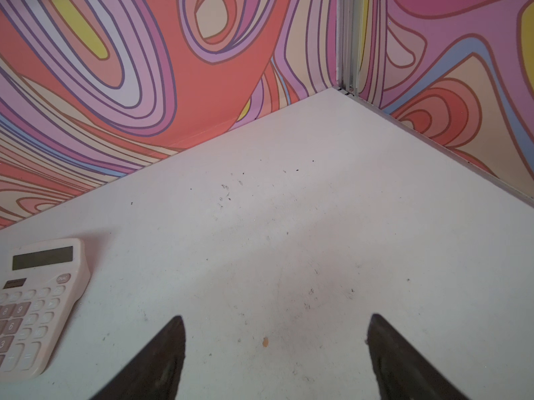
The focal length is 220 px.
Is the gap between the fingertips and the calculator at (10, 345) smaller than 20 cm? No.
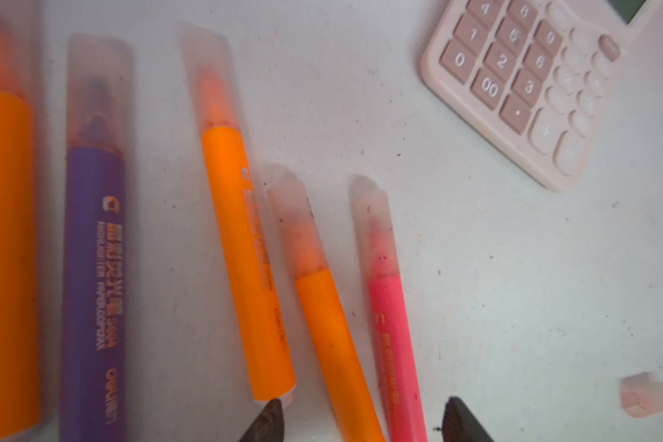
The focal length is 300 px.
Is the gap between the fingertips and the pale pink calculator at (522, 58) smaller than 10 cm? No.
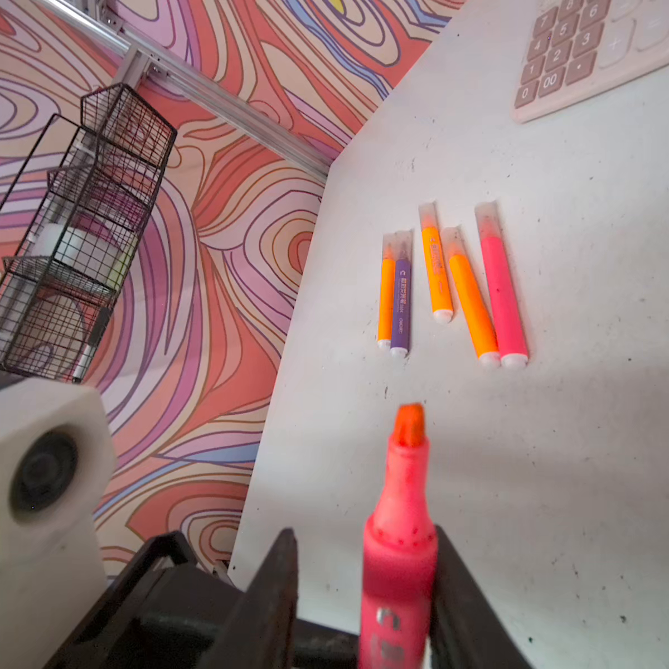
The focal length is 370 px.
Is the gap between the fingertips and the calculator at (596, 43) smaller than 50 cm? Yes.
